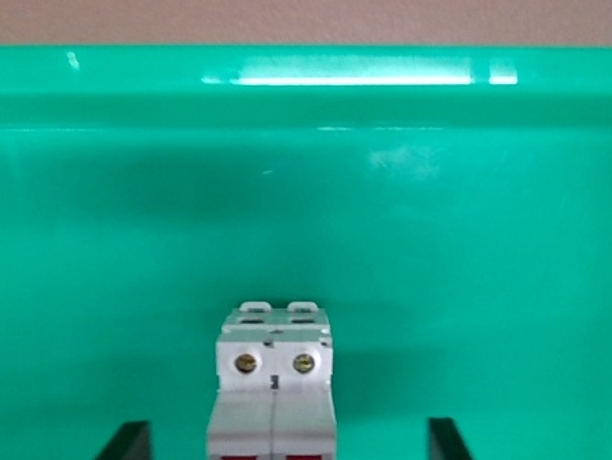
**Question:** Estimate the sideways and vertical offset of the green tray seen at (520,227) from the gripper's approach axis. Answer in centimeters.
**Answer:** 8.6 centimetres to the right and 6.0 centimetres up

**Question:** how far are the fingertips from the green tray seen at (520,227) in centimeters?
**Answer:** about 11.4 centimetres

